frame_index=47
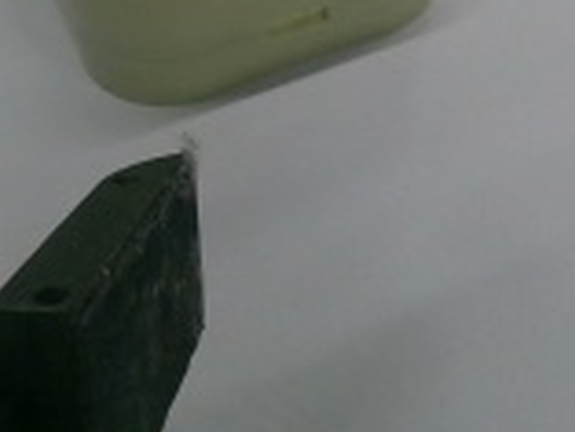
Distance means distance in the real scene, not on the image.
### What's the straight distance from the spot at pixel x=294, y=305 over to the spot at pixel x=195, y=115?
Roughly 2.0 in

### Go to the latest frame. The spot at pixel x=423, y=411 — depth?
Roughly 5.4 in

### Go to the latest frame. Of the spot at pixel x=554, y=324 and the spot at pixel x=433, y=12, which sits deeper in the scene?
The spot at pixel x=433, y=12

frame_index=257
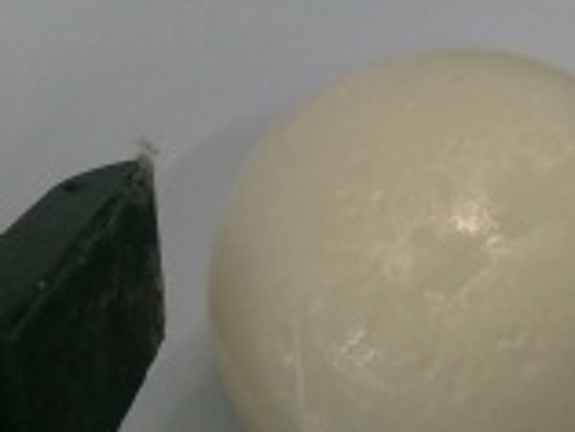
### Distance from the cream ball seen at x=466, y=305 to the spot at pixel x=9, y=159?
Roughly 3.6 in

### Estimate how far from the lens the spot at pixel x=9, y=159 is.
Roughly 5.7 in

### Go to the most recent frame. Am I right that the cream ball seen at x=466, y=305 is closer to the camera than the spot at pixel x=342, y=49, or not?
Yes

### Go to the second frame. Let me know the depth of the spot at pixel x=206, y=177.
Roughly 5.6 in

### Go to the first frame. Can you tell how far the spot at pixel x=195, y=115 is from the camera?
Roughly 6.8 in

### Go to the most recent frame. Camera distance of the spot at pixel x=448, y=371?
Roughly 3.5 in

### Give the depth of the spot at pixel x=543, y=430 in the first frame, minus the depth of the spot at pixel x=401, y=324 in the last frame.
1.6 in

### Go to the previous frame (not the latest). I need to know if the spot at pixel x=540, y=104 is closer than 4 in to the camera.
No

